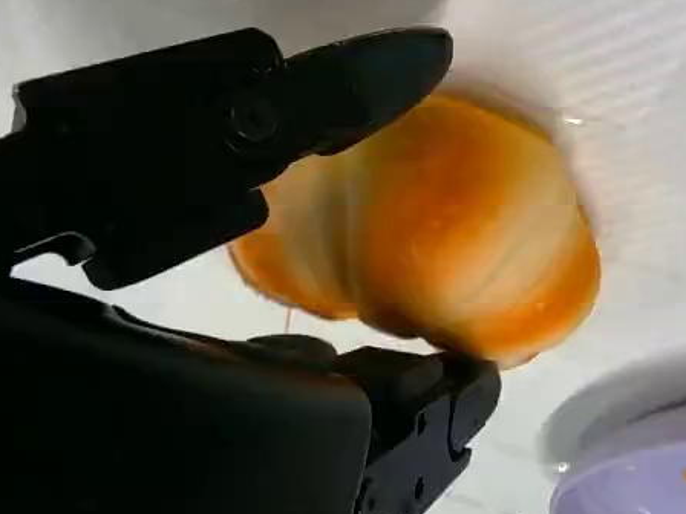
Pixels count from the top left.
How far apart are the spot at (596, 507) and the spot at (654, 46) in real space, point to point?
Options: 22 cm | 11 cm
22 cm
Let me know the depth of the spot at (438, 271).
Options: 24 cm | 13 cm
13 cm
Tell me the distance from the viewpoint to the spot at (650, 478).
Options: 25 cm | 9 cm | 15 cm
25 cm
Next: the spot at (421, 257) or the spot at (489, 439), which is closer to the camera?
Options: the spot at (489, 439) | the spot at (421, 257)
the spot at (421, 257)
If you measured from the camera, would the spot at (596, 507) or the spot at (654, 46) be closer?
Options: the spot at (596, 507) | the spot at (654, 46)
the spot at (654, 46)
